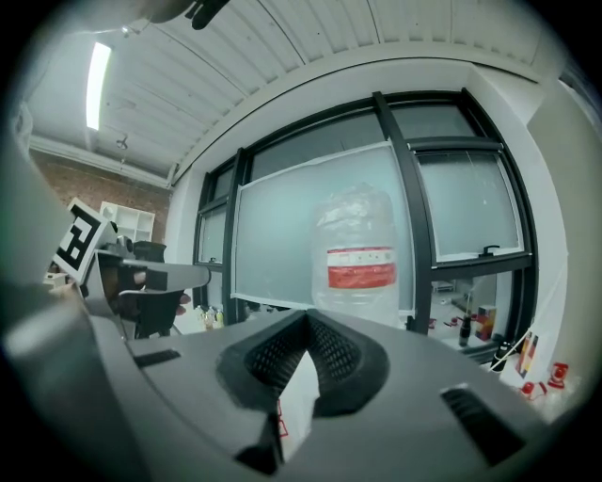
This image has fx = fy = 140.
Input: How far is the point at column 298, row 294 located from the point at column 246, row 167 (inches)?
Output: ~63.4 inches
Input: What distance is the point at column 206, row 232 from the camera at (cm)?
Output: ~178.4 centimeters
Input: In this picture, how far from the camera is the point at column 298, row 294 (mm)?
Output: ~1044 millimeters
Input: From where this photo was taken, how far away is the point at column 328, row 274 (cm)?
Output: ~35.7 centimeters
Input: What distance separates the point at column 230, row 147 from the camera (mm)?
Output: ~1523 millimeters
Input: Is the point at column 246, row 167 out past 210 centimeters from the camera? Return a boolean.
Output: false
